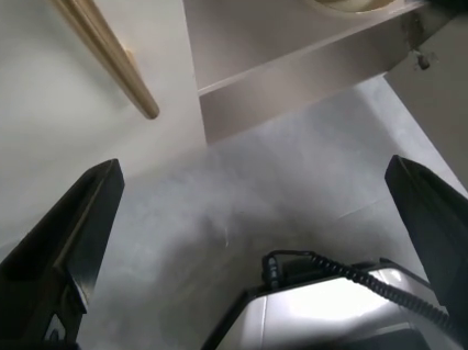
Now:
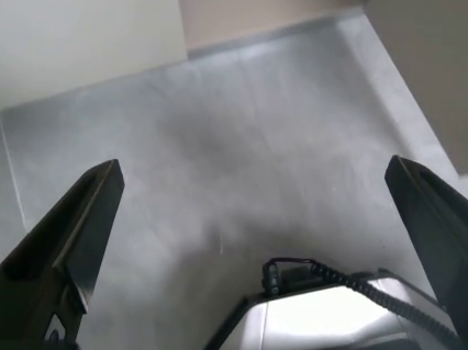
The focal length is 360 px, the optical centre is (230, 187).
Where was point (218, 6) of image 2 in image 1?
[236, 92]
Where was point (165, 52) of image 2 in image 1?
[188, 158]
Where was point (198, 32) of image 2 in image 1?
[218, 121]
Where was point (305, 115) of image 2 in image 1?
[330, 182]
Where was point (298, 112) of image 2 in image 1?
[322, 180]
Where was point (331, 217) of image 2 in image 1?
hidden
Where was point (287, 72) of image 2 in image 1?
[309, 140]
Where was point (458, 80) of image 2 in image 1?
out of view
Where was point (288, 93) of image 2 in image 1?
[311, 161]
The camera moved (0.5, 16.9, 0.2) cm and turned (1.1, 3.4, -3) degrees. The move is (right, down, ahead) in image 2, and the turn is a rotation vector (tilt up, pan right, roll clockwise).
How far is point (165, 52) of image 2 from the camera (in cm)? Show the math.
In image 1: (188, 158)
Lens distortion: small
Without the rotation = (188, 158) rotated by (-1.1, -3.4, 3) degrees = (168, 162)
Parallax in y = 162 − 52 = 110 px
Pixels from centre = 162 − 187 = -25 px
Depth = (focal length × move down − pixels from centre × move ahead) ÷ parallax = (360 × 16.9 − (-25) × 0.2) ÷ 110 = (6084 − (-5)) ÷ 110 = 6089 ÷ 110 = 55.4 cm
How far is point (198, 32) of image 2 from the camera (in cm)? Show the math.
In image 1: (218, 121)
Lens distortion: small
Without the rotation = (218, 121) rotated by (-1.1, -3.4, 3) degrees = (200, 127)
Parallax in y = 127 − 32 = 95 px
Pixels from centre = 127 − 187 = -60 px
Depth = (focal length × move down − pixels from centre × move ahead) ÷ parallax = (360 × 16.9 − (-60) × 0.2) ÷ 95 = (6084 − (-12)) ÷ 95 = 6096 ÷ 95 = 64.2 cm
